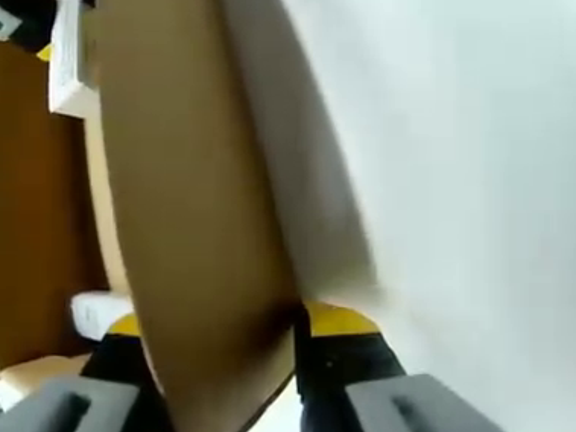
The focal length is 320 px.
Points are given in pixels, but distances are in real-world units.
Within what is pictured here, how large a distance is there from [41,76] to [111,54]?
18.8cm

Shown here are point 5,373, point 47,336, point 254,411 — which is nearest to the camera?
point 254,411

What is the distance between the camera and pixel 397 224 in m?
0.128

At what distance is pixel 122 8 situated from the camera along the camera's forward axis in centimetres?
7.0

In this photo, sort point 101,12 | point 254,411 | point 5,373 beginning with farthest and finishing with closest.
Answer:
point 5,373, point 254,411, point 101,12

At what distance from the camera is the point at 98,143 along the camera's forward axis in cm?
18.9

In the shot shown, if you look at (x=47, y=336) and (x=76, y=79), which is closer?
(x=76, y=79)

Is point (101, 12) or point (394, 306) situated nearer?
point (101, 12)

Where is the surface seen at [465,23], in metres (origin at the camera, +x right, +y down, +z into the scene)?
(0.084, -0.078, 0.108)

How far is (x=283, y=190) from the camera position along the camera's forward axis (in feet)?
0.474

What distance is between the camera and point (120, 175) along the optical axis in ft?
0.208

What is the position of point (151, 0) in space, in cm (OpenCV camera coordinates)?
(-4.5, -7.3, 8.4)

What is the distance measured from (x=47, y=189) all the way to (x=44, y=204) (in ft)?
0.038

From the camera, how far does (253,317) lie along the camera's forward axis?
106 mm

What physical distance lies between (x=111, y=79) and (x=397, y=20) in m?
0.121

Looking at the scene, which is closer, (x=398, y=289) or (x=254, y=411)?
(x=254, y=411)

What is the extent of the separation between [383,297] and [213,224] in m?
0.080

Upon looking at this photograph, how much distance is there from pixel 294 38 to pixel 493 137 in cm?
10.2

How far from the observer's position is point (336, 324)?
97 mm

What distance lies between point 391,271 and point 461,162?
53mm

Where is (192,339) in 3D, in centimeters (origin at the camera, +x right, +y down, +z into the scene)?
(-2.2, 3.2, 7.4)

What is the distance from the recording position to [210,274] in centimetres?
8.9

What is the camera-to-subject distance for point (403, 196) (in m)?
0.126
